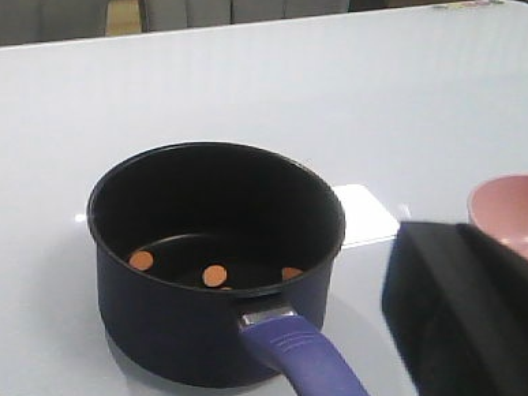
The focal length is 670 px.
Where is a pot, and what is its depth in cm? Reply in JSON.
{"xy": [218, 238], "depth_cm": 54.1}
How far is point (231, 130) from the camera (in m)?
0.727
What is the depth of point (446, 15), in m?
1.088
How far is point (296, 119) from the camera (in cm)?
75.2
